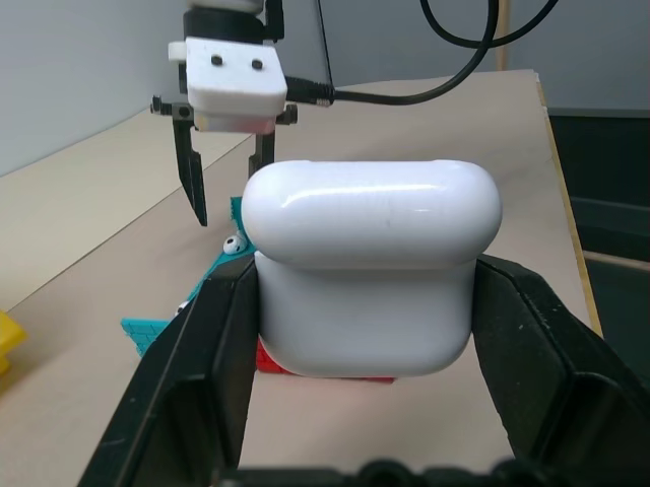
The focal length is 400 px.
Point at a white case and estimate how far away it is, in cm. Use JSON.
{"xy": [370, 266], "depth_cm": 7.8}
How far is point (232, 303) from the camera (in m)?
0.075
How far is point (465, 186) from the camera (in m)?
0.074
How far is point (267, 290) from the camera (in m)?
0.088
